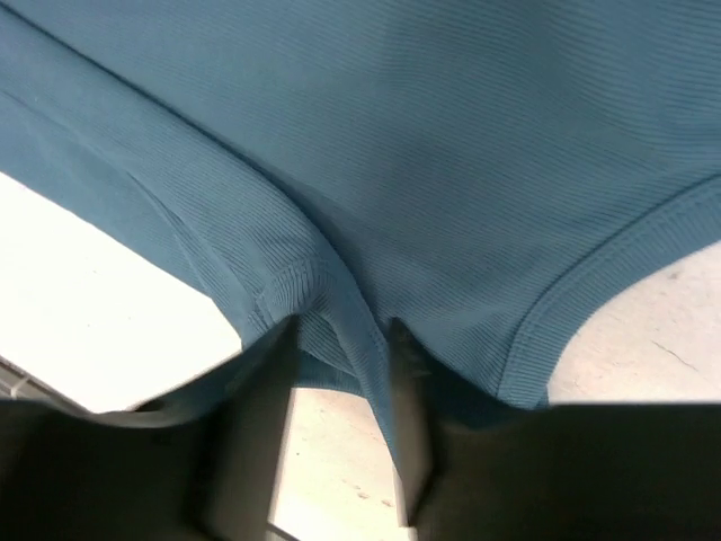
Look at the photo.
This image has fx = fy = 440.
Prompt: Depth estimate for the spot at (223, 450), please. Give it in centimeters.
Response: It's about 6.9cm away.

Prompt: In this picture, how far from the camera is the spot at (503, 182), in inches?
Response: Roughly 5.8in.

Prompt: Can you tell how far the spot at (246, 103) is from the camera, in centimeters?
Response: Looks like 16.2cm.

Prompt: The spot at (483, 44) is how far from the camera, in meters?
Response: I'd say 0.128m.

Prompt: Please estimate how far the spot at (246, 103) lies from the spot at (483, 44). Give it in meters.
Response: About 0.085m, straight-line.

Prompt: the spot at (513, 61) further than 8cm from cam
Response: yes

